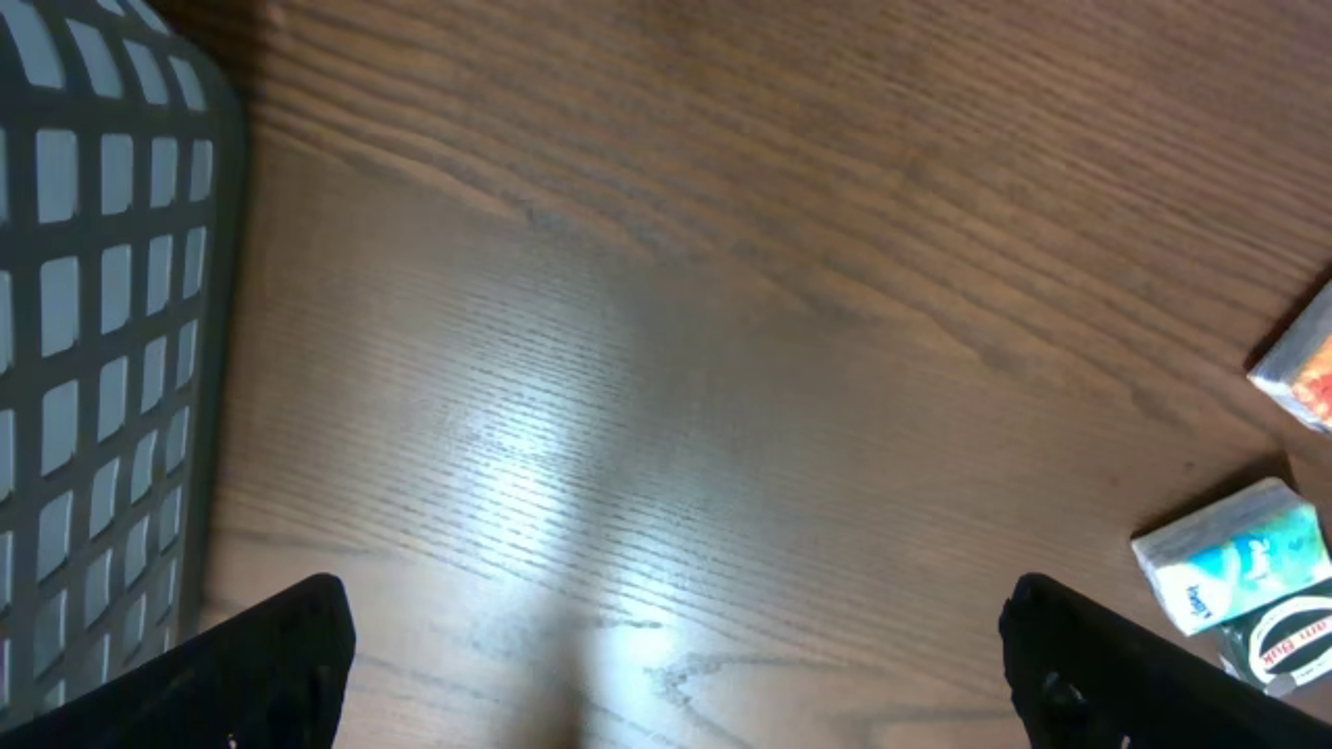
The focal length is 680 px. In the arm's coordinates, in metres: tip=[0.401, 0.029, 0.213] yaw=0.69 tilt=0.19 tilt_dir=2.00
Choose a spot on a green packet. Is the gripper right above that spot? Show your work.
Green packet: pixel (1233, 558)
Going straight down, the gripper lands at: (643, 322)
Gap right in the image ≈ 0.286 m
Gap up in the image ≈ -0.112 m
Image right, in the arm's axes = (cos(yaw), sin(yaw)) = (cos(0.69), sin(0.69)) = (0.771, 0.637)
Image up, in the arm's axes = (-sin(yaw), cos(yaw)) = (-0.637, 0.771)
Move = gap right * image right + gap up * image up = 0.286 * (0.771, 0.637) + (-0.112) * (-0.637, 0.771) = (0.292, 0.096) m
Target = tip + move = (0.401, 0.029) + (0.292, 0.096) = (0.693, 0.125) m
Length of the move = sqrt(0.292^2 + 0.096^2) = 0.307 m
Lined up (within 0.02 m)? 0.307 >= 0.02, so no
